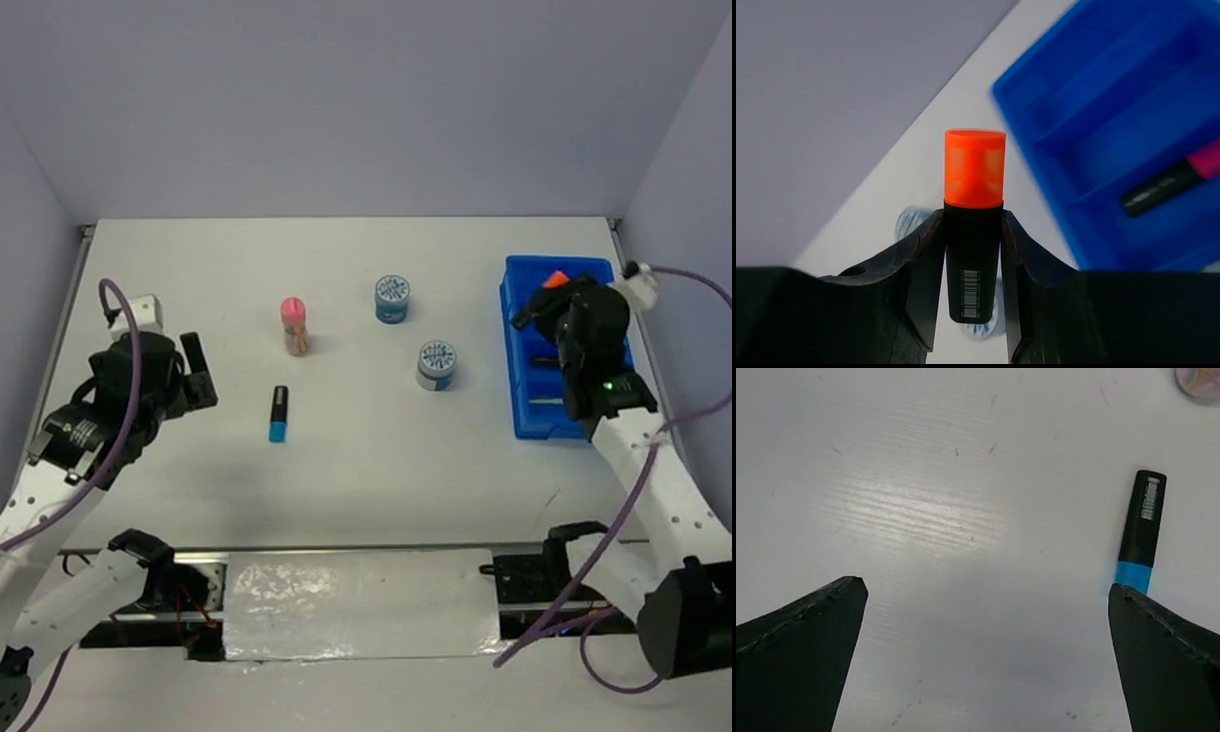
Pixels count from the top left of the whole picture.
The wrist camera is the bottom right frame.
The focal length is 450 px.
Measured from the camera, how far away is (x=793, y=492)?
1.120 feet

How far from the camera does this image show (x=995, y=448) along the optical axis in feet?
1.137

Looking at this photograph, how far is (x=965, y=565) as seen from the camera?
13.56 inches

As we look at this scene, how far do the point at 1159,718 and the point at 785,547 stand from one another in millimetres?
305

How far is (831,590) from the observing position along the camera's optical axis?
13.1 cm

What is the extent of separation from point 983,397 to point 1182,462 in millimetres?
166

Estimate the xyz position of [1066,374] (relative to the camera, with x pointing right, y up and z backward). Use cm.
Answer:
(6.9, 13.8, -34.9)

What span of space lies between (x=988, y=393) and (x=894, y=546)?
13.8cm

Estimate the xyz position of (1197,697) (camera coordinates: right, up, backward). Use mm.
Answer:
(40, -27, -81)

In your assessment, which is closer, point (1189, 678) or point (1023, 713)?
point (1189, 678)

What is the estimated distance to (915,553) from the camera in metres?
0.343

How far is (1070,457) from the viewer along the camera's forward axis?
348mm

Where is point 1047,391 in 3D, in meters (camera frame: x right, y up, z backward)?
(0.055, 0.124, -0.349)

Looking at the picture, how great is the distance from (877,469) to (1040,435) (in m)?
0.128

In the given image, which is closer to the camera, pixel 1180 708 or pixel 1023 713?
pixel 1180 708

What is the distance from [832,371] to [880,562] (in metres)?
0.149

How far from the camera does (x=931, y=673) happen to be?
0.342 metres

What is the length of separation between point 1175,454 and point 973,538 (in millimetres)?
174

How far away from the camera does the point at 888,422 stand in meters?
0.344

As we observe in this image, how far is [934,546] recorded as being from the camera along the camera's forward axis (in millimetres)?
344

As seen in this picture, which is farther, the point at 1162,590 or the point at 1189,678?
the point at 1162,590
